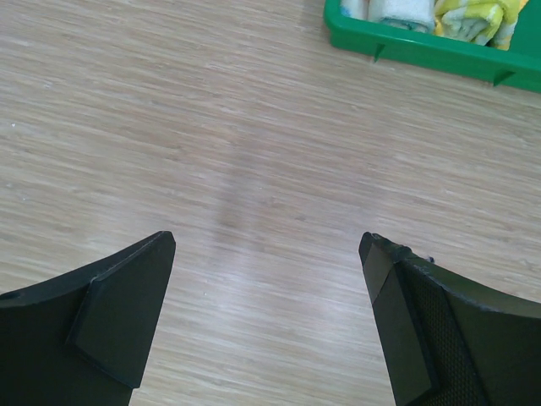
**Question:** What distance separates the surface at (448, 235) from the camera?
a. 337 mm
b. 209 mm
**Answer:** a. 337 mm

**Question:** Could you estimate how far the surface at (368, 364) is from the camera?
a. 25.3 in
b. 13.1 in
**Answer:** b. 13.1 in

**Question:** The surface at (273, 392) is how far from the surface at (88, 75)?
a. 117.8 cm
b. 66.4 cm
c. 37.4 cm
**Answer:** c. 37.4 cm

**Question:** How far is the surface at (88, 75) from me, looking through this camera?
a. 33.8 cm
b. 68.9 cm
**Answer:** a. 33.8 cm

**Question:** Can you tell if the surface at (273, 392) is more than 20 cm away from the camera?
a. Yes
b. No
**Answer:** a. Yes

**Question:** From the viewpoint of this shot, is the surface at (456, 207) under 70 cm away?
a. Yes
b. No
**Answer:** a. Yes

